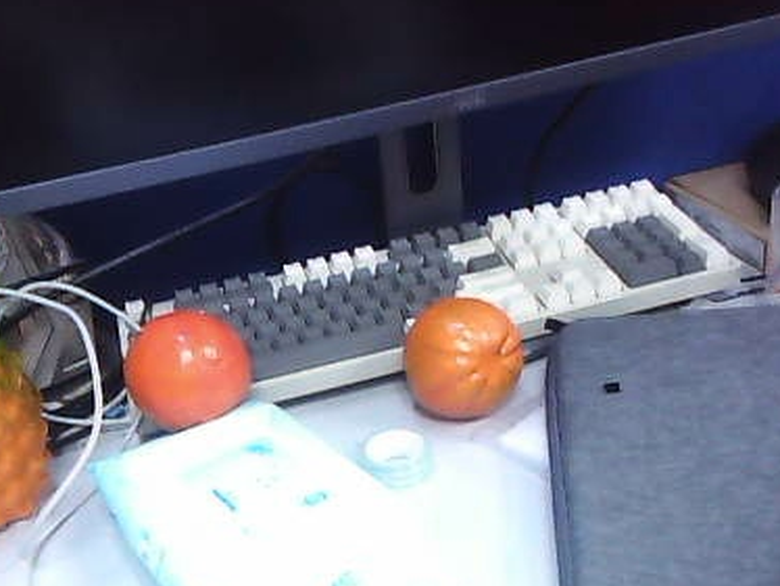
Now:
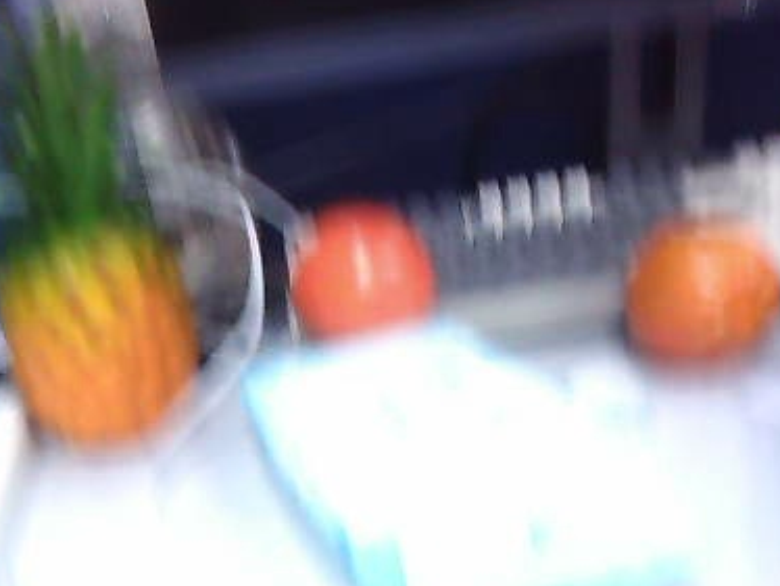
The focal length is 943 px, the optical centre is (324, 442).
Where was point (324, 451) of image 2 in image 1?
[168, 533]
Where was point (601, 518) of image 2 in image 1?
[385, 570]
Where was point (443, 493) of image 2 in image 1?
[265, 563]
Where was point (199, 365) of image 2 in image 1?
[51, 452]
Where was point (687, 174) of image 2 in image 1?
[451, 235]
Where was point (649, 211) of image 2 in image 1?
[422, 274]
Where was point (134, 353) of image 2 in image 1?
out of view
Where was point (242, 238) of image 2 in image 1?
[77, 329]
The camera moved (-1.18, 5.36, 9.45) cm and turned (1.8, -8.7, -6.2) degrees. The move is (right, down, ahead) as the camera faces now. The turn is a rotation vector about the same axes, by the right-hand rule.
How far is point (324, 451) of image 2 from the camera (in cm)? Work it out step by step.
In image 1: (168, 533)
Lens distortion: small
With the camera's turn undone = (168, 533) rotated by (-1.8, 8.7, 6.2) degrees = (302, 552)
Shift in y = 552 - 451 = 101 px
Pixels from centre = 552 - 442 = 110 px
Depth = (focal length * move down - pixels from centre * move ahead) / shift = (943 * 5.36 - 110 * 9.45) / 101 = (5054.48 - 1039.5) / 101 = 4014.98 / 101 = 39.8 cm
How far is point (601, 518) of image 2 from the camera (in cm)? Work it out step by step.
In image 1: (385, 570)
Lens distortion: small
With the camera's turn undone = (385, 570) rotated by (-1.8, 8.7, 6.2) degrees = (515, 617)
Shift in y = 617 - 518 = 99 px
Pixels from centre = 617 - 442 = 175 px
Depth = (focal length * move down - pixels from centre * move ahead) / shift = (943 * 5.36 - 175 * 9.45) / 99 = (5054.48 - 1653.75) / 99 = 3400.73 / 99 = 34.4 cm
